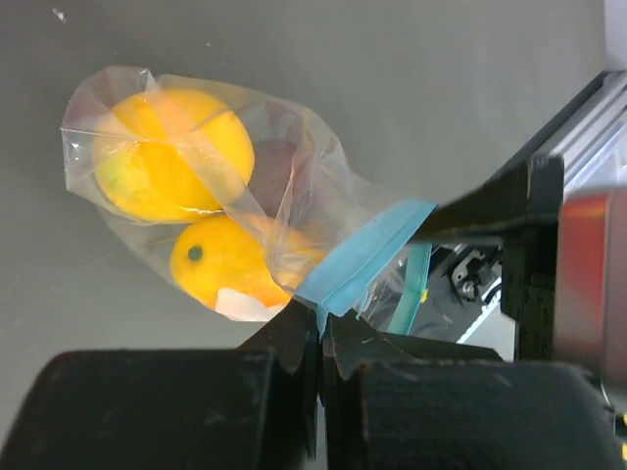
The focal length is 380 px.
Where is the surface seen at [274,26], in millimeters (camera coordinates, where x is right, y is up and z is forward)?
(-30, 142, 258)

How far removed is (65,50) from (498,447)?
0.26 m

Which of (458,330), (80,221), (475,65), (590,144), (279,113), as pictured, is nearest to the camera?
(80,221)

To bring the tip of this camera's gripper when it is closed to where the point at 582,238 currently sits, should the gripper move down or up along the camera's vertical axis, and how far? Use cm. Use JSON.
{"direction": "up", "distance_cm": 1.8}

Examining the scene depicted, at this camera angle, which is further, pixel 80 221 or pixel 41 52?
pixel 80 221

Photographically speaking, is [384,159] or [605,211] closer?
[605,211]

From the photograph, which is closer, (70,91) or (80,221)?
(70,91)

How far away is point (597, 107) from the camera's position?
0.51 meters

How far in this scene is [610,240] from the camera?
0.352 ft

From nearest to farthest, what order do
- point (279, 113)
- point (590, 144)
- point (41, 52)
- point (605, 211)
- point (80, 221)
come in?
point (605, 211), point (41, 52), point (80, 221), point (279, 113), point (590, 144)

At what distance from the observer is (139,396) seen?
0.03 m

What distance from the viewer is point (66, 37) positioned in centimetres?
20.3

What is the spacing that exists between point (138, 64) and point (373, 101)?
7.04 inches

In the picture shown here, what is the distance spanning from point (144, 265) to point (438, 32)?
1.010ft

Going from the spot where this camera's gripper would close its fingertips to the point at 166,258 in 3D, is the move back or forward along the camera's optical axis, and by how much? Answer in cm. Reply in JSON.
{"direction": "forward", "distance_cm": 11.3}

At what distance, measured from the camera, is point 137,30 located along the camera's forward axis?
21.8cm

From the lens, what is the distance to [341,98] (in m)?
0.30

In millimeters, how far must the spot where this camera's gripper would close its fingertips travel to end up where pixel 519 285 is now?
86

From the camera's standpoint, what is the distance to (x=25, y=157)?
0.21 m

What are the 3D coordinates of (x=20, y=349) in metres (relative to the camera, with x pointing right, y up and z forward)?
(-0.183, -0.069, 0.231)

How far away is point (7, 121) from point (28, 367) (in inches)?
5.85

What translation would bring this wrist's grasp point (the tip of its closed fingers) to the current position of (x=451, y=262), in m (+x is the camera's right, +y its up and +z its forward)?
(0.145, -0.011, 0.272)

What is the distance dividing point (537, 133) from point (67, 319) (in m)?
0.50

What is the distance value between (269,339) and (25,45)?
0.704 feet

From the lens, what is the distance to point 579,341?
0.11 meters

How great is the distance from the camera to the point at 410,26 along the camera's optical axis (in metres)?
0.32

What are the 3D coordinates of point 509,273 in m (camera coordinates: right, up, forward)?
(0.090, -0.018, 0.178)
